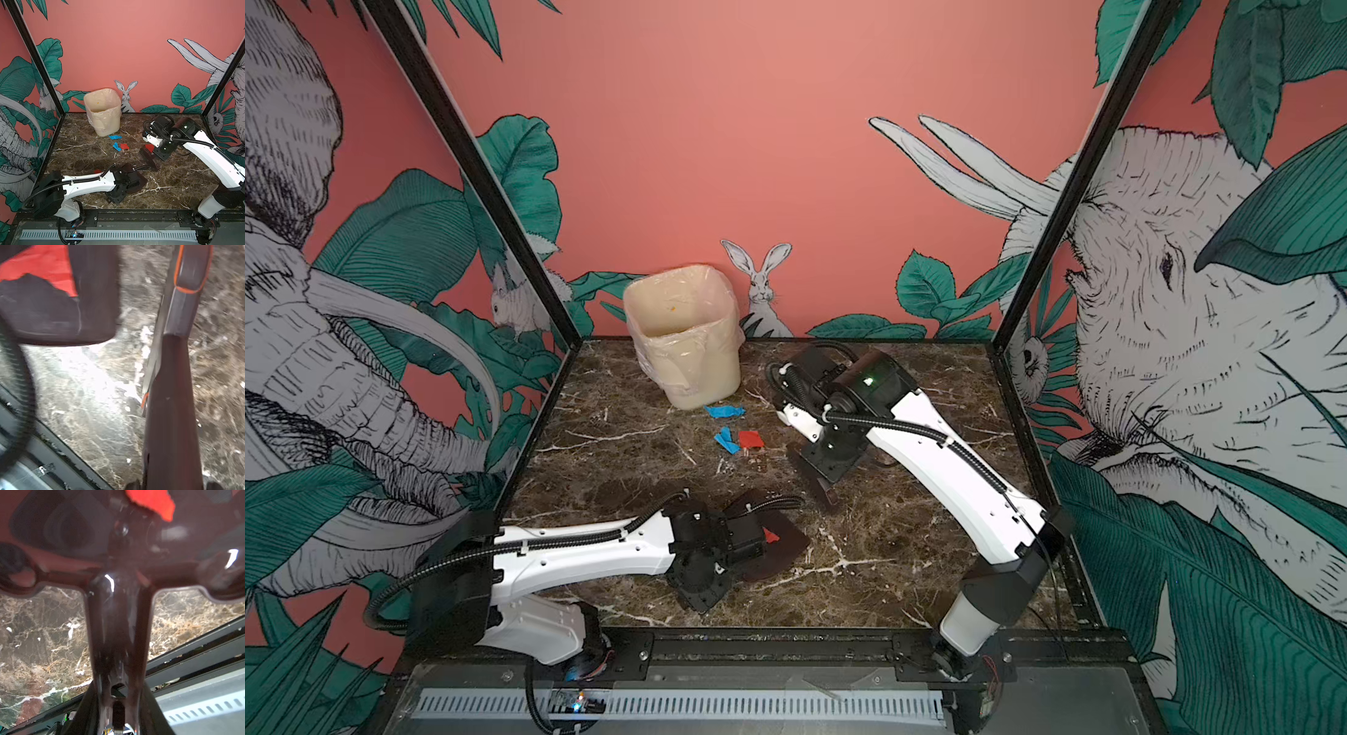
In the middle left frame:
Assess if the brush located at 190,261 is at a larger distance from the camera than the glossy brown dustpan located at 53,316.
no

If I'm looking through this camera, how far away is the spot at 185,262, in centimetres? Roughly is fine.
Its depth is about 13 cm.

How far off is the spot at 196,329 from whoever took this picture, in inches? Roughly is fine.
Around 13 in.

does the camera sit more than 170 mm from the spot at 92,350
yes

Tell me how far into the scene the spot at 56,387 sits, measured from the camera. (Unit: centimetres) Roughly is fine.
37 cm.

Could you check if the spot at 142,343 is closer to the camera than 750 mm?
yes

